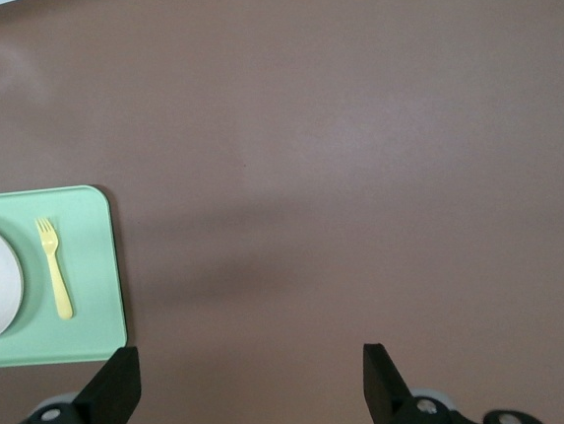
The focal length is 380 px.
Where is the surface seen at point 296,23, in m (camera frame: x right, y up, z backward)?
(0.020, 0.258, -0.518)

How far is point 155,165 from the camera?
1.804 ft

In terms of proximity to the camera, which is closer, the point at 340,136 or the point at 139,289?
the point at 340,136

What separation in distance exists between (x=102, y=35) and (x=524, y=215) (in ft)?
2.113

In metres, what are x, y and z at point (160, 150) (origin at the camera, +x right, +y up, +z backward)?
(-0.175, 0.089, -0.547)

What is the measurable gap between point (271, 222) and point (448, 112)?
28.7 cm

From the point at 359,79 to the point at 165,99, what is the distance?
0.896ft

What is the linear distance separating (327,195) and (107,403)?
0.446 meters

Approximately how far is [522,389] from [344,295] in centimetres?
29.5

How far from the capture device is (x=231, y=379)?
1.899 ft

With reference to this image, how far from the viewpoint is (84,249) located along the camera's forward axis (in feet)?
1.855

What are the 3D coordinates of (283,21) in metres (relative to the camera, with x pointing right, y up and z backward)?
(0.003, 0.261, -0.519)

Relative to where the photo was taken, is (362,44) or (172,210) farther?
(172,210)

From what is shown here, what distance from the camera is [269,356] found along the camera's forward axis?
571 millimetres

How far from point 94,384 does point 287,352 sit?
482 mm

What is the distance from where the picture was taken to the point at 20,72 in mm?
546

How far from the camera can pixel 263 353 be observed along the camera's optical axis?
57.2 centimetres

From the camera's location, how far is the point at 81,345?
582 millimetres

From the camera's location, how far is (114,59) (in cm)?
53.7

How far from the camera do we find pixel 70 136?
552 mm
